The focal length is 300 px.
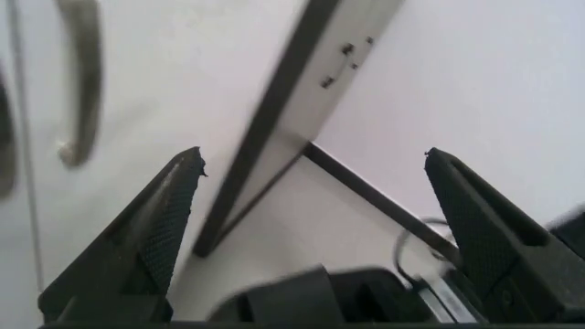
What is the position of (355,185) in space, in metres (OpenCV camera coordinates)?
(0.285, 0.070, 1.300)

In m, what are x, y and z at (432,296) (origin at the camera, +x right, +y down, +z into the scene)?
(0.120, 0.107, 0.248)

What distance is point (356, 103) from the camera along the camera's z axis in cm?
114.7

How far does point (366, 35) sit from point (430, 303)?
74.3cm

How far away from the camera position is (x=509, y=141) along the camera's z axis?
102.1cm

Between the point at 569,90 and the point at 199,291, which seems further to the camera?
the point at 569,90

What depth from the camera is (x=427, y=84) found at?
1036 millimetres

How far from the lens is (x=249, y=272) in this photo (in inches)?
33.60

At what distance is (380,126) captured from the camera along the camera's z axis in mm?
1154

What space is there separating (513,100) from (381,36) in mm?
484

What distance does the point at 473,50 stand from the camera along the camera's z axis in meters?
0.946

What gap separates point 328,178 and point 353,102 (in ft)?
1.174

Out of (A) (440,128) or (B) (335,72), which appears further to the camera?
(A) (440,128)

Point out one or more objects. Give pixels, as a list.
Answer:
- handle (82, 82)

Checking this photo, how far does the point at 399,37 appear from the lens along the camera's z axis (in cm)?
100.2

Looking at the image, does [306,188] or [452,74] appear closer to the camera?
[452,74]

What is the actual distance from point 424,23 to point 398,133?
1.267 ft

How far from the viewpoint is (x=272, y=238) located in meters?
0.969
